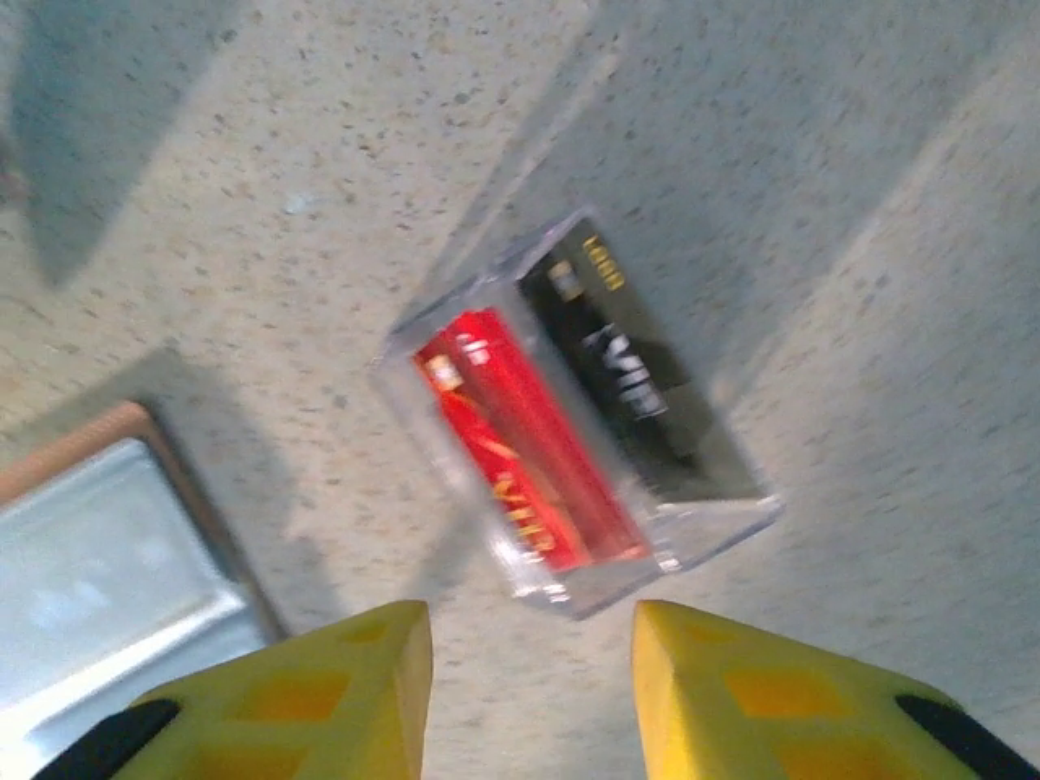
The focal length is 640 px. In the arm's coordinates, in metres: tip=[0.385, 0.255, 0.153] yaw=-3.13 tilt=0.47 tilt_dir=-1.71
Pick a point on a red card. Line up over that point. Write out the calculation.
Red card: at (512, 446)
Spot straight below the gripper: (503, 506)
Gap right in the picture ≈ 0.002 m
Gap up in the picture ≈ 0.020 m
Picture right, in the arm's axes = (cos(yaw), sin(yaw)) = (cos(-3.13), sin(-3.13)) = (-1.000, -0.012)
Picture up, in the arm's axes = (-sin(yaw), cos(yaw)) = (0.012, -1.000)
Move = gap right · picture right + gap up · picture up = 0.002 · (-1.000, -0.012) + 0.020 · (0.012, -1.000) = (-0.002, -0.020) m
Goal = tip + move = (0.385, 0.255) + (-0.002, -0.020) = (0.383, 0.235) m
Distance to move = √((-0.002)² + (-0.020)²) = 0.02010 m
Already lined up (within 0.02 m)? 0.02010 ≥ 0.02, so no
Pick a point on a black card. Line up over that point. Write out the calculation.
Black card: at (642, 376)
Spot straight below the gripper: (503, 506)
Gap right in the picture ≈ 0.038 m
Gap up in the picture ≈ 0.041 m
Picture right, in the arm's axes = (cos(yaw), sin(yaw)) = (cos(-3.13), sin(-3.13)) = (-1.000, -0.012)
Picture up, in the arm's axes = (-sin(yaw), cos(yaw)) = (0.012, -1.000)
Move = gap right · picture right + gap up · picture up = 0.038 · (-1.000, -0.012) + 0.041 · (0.012, -1.000) = (-0.038, -0.041) m
Goal = tip + move = (0.385, 0.255) + (-0.038, -0.041) = (0.347, 0.214) m
Distance to move = √((-0.038)² + (-0.041)²) = 0.056 m
Already lined up (within 0.02 m)? 0.056 ≥ 0.02, so no
